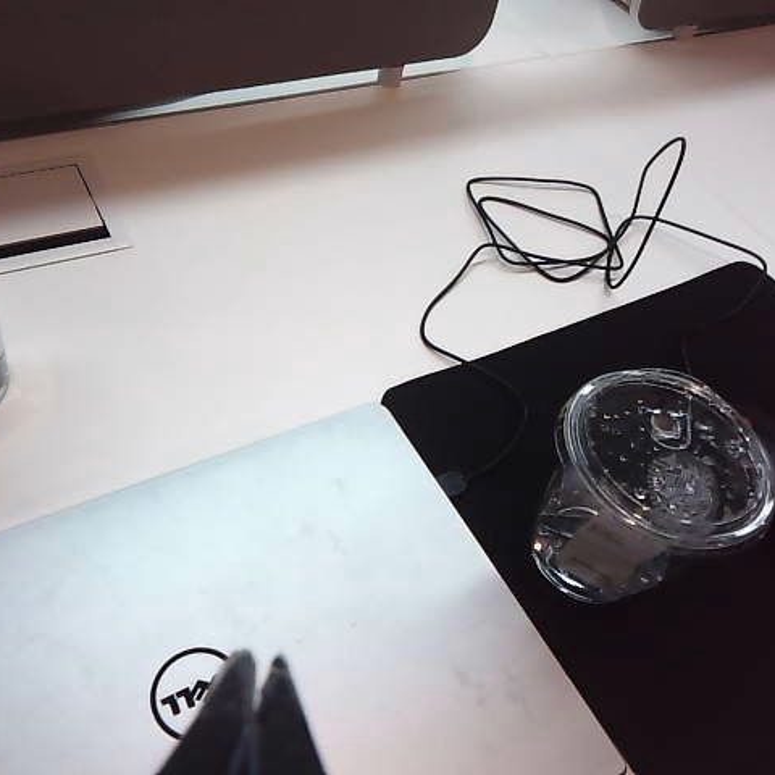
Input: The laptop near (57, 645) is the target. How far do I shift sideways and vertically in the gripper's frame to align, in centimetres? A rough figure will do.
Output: 12 centimetres left, then 19 centimetres down
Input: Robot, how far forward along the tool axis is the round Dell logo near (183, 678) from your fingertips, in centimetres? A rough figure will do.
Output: 16 centimetres
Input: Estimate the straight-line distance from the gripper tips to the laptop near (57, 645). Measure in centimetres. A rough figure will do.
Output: 28 centimetres
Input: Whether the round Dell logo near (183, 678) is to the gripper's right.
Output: no
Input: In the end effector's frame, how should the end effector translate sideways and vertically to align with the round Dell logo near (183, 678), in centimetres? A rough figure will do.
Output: 6 centimetres left, then 20 centimetres down
